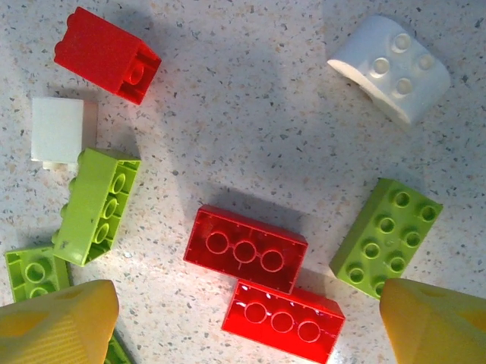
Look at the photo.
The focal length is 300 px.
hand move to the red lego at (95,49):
Left by 79 millimetres, up by 68 millimetres and forward by 99 millimetres.
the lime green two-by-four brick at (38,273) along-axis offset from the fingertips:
75 millimetres.
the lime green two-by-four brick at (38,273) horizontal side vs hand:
Left.
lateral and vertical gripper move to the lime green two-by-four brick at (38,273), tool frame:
Left by 133 millimetres and down by 62 millimetres.
